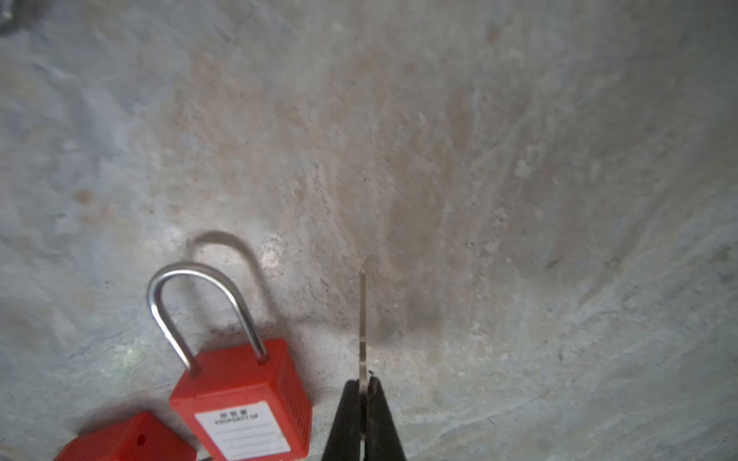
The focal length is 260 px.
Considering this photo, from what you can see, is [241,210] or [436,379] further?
[436,379]

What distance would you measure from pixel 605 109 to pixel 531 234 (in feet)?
0.12

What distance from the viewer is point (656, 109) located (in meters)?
0.07

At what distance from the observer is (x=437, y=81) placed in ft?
0.23

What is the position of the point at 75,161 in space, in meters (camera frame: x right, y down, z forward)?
(-0.081, -0.024, 0.074)

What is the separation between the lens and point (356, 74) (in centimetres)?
6.9

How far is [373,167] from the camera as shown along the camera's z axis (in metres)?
0.08

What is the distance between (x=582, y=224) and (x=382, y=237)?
0.07 metres

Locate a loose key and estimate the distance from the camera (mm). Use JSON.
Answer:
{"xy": [362, 319], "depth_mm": 101}

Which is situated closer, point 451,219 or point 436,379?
point 451,219

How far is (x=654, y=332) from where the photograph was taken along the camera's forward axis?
0.371 ft

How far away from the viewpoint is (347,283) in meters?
0.10

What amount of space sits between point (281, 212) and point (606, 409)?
188 millimetres

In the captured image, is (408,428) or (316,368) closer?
(316,368)

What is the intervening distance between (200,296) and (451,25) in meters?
0.11

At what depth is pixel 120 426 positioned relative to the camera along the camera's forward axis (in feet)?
0.39

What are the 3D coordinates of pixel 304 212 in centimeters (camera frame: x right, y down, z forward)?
(-1.7, -1.1, 8.4)

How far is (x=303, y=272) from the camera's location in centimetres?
9.3
